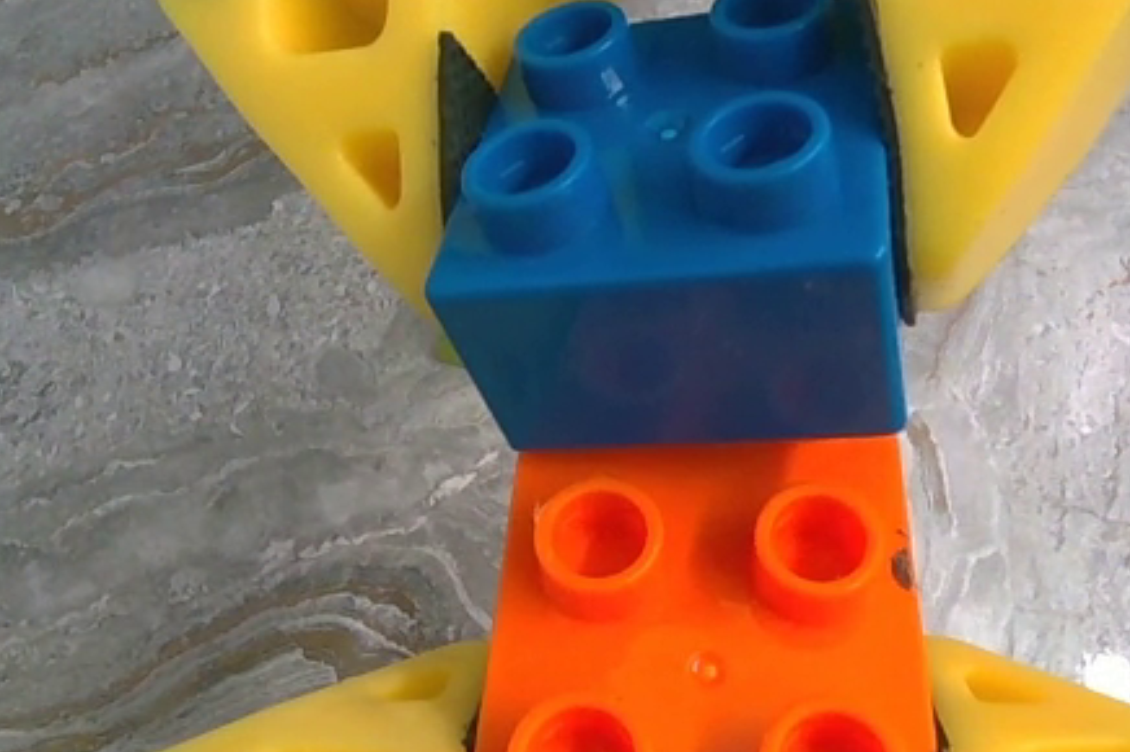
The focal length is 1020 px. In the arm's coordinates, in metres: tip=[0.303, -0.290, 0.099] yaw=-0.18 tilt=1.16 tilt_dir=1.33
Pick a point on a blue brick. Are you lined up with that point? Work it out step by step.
Blue brick: at (675, 255)
Where the gripper would land if lowered straight down: (700, 703)
Gap right in the image ≈ -0.007 m
Gap up in the image ≈ 0.013 m
Image right, in the arm's axes = (cos(yaw), sin(yaw)) = (cos(-0.18), sin(-0.18)) = (0.984, -0.179)
Image up, in the arm's axes = (-sin(yaw), cos(yaw)) = (0.179, 0.984)
Move = gap right × image right + gap up × image up = -0.007 × (0.984, -0.179) + 0.013 × (0.179, 0.984) = (-0.005, 0.014) m
Target = tip + move = (0.303, -0.290) + (-0.005, 0.014) = (0.298, -0.276) m
Distance to move = √((-0.005)² + 0.014²) = 0.015 m
Lined up (within 0.02 m)? 0.015 < 0.02, so yes
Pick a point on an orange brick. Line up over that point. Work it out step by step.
Orange brick: at (701, 683)
Where the gripper would land if lowered straight down: (700, 703)
Gap right in the image ≈ -0.003 m
Gap up in the image ≈ -0.007 m
Image right, in the arm's axes = (cos(yaw), sin(yaw)) = (cos(-0.18), sin(-0.18)) = (0.984, -0.179)
Image up, in the arm's axes = (-sin(yaw), cos(yaw)) = (0.179, 0.984)
Move = gap right × image right + gap up × image up = -0.003 × (0.984, -0.179) + (-0.007) × (0.179, 0.984) = (-0.004, -0.006) m
Target = tip + move = (0.303, -0.290) + (-0.004, -0.006) = (0.299, -0.296) m
Distance to move = √((-0.004)² + (-0.006)²) = 0.007 m
Lined up before moving (within 0.02 m)? 0.007 < 0.02, so yes
